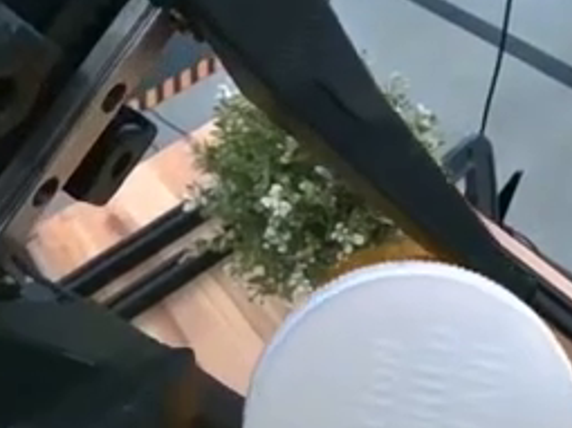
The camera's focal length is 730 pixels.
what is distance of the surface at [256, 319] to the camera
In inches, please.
24.7 in, roughly.
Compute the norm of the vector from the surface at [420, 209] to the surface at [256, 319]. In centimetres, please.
~51.8 cm
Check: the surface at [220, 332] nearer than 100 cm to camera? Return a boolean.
True
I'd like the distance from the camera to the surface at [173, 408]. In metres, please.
Maybe 0.097 m.
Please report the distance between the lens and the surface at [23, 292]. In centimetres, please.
It's 13.7 cm away.
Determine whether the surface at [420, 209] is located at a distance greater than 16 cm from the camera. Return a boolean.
False
